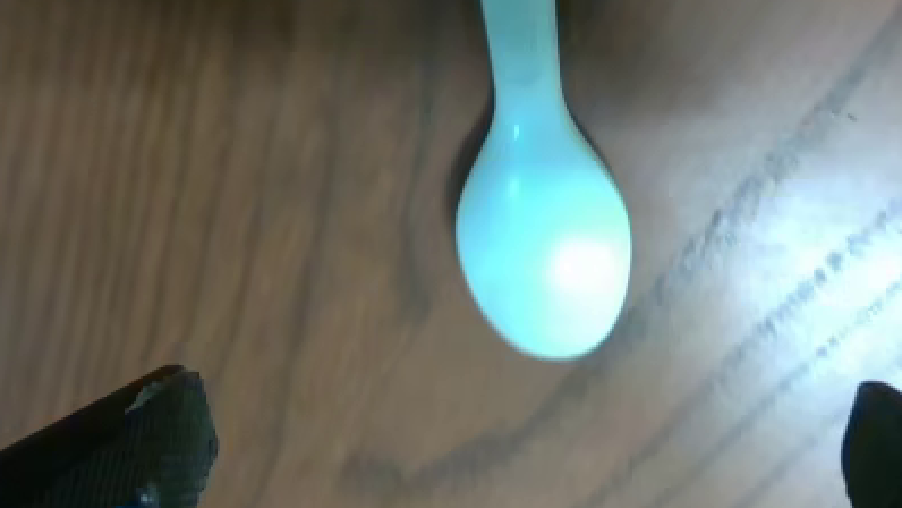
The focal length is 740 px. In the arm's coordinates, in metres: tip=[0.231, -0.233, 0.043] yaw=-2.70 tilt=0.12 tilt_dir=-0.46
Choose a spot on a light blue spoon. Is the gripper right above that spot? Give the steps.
Light blue spoon: at (540, 207)
Where the gripper would land: (537, 265)
Error right in the image ≈ 0.000 m
Error up in the image ≈ 0.012 m
Image right, in the arm's axes = (cos(yaw), sin(yaw)) = (cos(-2.70), sin(-2.70)) = (-0.904, -0.427)
Image up, in the arm's axes = (-sin(yaw), cos(yaw)) = (0.427, -0.904)
Move = error right * image right + error up * image up = 0.000 * (-0.904, -0.427) + 0.012 * (0.427, -0.904) = (0.005, -0.011) m
New position = tip + move = (0.231, -0.233) + (0.005, -0.011) = (0.236, -0.244) m
Distance to move = sqrt(0.005^2 + (-0.011)^2) = 0.012 m
Lined up (within 0.02 m)? 0.012 < 0.02, so yes
